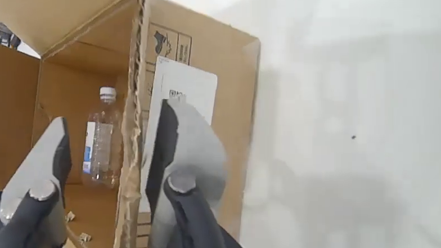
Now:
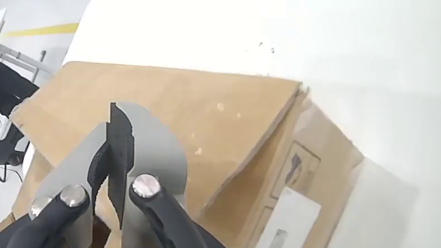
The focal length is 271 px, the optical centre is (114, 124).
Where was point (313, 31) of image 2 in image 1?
out of view
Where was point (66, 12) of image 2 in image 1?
hidden
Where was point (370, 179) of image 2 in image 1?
[254, 25]
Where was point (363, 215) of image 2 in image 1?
[260, 50]
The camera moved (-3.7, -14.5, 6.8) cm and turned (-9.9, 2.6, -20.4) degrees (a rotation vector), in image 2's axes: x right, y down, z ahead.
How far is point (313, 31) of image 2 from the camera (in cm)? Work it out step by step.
Same point in image 1: out of view, so can't triangulate
Depth: about 28.2 cm
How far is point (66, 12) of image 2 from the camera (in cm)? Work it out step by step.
Same point in image 1: hidden, so can't triangulate
Depth: about 274.8 cm
